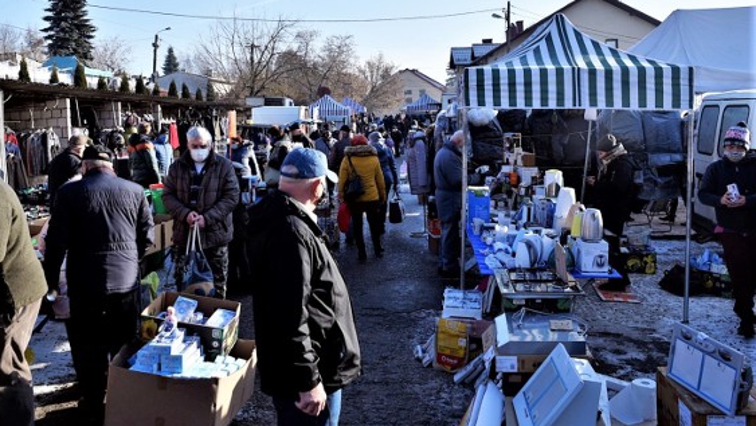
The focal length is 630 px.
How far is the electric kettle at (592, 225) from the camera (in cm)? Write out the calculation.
Opposite edges: (592, 208), (592, 242)
True span ≈ 29.1 cm
Span in the image = 242 − 208 = 34 px
Depth = focal length × true span / span in the image = 630 × 29.1 / 34 = 539.2 cm
